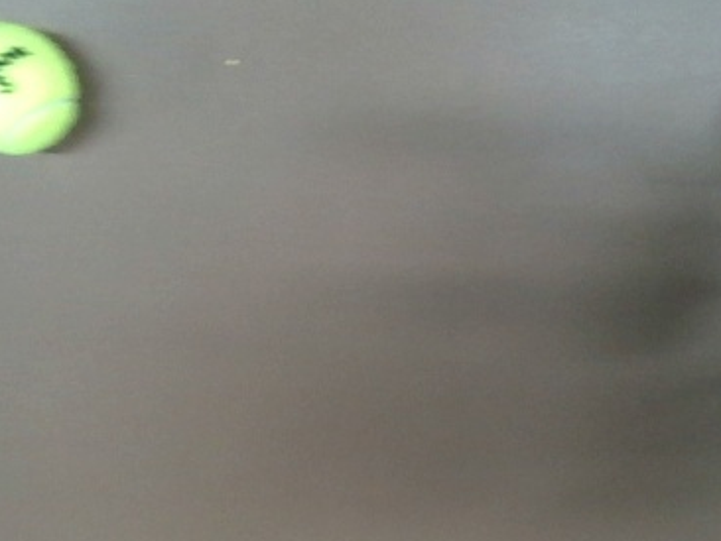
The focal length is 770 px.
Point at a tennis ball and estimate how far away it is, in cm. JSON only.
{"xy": [2, 83], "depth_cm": 38.2}
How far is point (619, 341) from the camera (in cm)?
56.6
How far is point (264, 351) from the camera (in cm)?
51.9
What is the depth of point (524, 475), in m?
0.59
